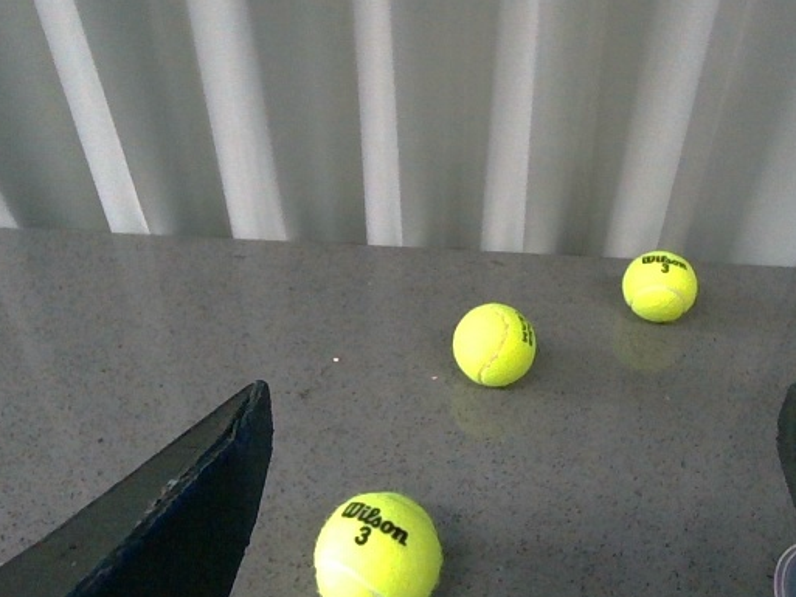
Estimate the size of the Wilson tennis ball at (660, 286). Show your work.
Actual size ≈ 6.8 cm
Edge pixels: (622, 286), (697, 286)
Size in the image = 697 − 622 = 75 px
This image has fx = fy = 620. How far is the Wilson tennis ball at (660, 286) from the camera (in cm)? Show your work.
Depth = focal length × actual size / size in the image = 620 × 6.8 / 75 = 56.2 cm
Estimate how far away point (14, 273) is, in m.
0.620
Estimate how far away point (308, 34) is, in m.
0.612
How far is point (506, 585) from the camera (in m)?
0.361
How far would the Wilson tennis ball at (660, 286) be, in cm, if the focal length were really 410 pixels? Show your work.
Depth = focal length × actual size / size in the image = 410 × 6.8 / 75 = 37.2 cm
